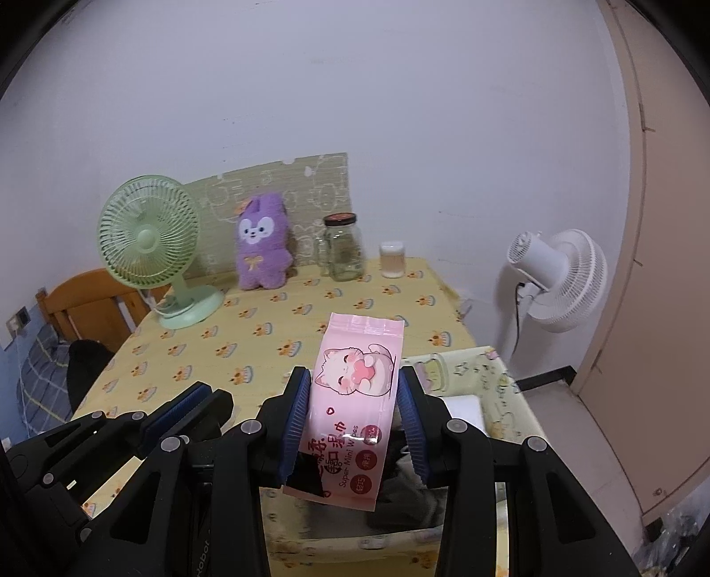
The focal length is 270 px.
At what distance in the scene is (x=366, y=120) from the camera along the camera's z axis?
1.731 ft

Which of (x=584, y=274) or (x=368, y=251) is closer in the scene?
(x=584, y=274)

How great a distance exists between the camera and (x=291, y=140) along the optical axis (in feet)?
1.776

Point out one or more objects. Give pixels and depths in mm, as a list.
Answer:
- yellow patterned fabric basket [488,368]: 226 mm
- white floor fan [559,275]: 528 mm

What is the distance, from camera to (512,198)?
0.624m

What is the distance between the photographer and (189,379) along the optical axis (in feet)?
1.191

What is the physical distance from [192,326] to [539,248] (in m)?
0.785

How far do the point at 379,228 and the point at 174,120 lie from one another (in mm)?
625

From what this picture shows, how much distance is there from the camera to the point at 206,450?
68 millimetres

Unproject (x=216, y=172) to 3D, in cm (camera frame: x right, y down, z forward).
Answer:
(-33.7, -33.1, 56.0)

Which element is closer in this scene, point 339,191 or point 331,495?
point 331,495

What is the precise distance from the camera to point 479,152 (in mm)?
565

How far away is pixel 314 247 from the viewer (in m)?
0.681

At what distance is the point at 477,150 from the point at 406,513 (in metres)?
0.735

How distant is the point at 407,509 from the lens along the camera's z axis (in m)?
0.153

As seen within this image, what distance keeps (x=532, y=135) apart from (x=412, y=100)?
35.8cm

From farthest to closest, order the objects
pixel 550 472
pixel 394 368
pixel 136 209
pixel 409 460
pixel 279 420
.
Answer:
pixel 136 209, pixel 409 460, pixel 394 368, pixel 279 420, pixel 550 472

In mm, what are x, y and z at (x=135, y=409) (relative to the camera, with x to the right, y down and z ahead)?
(-337, 161, 301)
